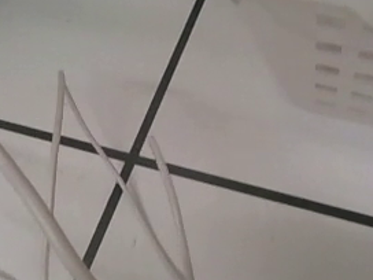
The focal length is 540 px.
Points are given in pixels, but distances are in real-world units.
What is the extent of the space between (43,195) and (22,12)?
0.10m

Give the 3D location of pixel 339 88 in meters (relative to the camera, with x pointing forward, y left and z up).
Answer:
(0.169, -0.046, 0.016)

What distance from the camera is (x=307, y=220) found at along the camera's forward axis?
18.2 cm

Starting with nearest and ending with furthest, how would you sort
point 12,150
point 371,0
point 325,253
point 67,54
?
point 371,0, point 325,253, point 12,150, point 67,54

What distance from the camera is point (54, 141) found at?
8.25 inches

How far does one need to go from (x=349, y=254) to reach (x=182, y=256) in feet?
0.17

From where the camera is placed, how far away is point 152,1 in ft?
0.79

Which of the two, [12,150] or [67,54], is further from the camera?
[67,54]

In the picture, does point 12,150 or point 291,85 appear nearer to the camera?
point 291,85

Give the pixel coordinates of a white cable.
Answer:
(52, 227)

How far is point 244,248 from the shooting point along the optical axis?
0.588 feet

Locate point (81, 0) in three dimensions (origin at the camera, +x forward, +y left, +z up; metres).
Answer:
(0.247, 0.048, 0.064)

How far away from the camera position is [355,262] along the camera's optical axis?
0.17 m

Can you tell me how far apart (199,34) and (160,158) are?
60 mm

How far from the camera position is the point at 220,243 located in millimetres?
181

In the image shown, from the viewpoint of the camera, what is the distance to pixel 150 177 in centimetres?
19.7

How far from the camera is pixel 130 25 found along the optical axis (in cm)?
23.5

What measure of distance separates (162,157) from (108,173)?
2.1 cm
